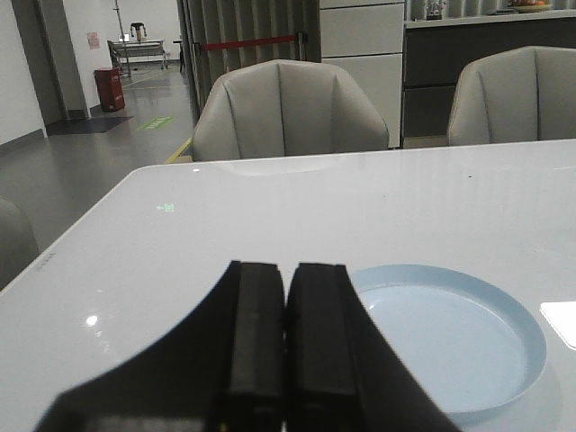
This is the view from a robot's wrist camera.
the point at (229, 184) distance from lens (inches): 31.3
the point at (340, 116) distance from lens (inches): 44.9
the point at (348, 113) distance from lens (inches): 44.3
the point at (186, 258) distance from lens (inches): 21.4
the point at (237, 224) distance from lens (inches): 24.7
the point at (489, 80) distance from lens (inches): 41.4
